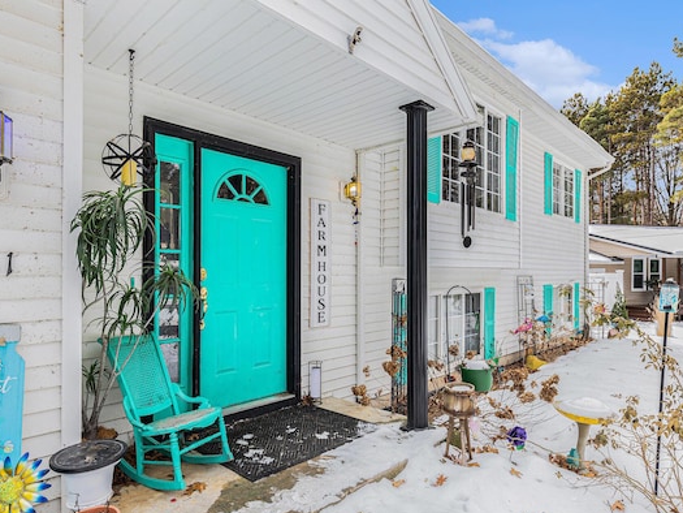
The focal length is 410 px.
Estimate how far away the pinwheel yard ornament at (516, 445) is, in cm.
357.2
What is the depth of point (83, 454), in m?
1.890
